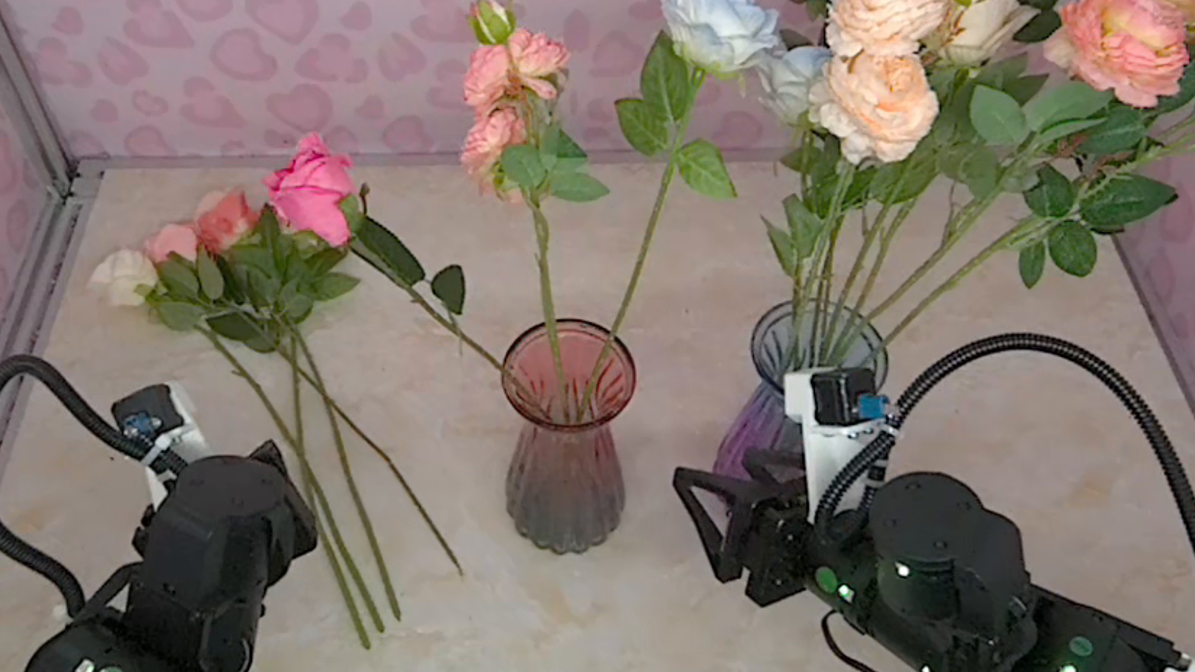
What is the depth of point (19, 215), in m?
1.214
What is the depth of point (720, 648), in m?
0.882
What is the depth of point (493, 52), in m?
0.721
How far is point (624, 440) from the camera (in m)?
1.000
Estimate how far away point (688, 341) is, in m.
1.076
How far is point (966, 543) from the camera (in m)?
0.543
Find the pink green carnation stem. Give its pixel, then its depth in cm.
(1142, 37), 60.5 cm
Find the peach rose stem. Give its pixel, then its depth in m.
(876, 103), 0.666 m
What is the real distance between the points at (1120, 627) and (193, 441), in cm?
53.7
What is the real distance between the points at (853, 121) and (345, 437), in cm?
55.5
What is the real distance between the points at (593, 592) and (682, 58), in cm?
46.3
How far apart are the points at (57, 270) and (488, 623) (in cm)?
61.7
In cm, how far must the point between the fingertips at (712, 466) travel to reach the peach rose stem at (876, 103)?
26.7
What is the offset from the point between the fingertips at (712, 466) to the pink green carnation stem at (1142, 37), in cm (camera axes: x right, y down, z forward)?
21.4, -26.8, -14.3
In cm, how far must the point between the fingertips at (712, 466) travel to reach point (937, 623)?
20.5
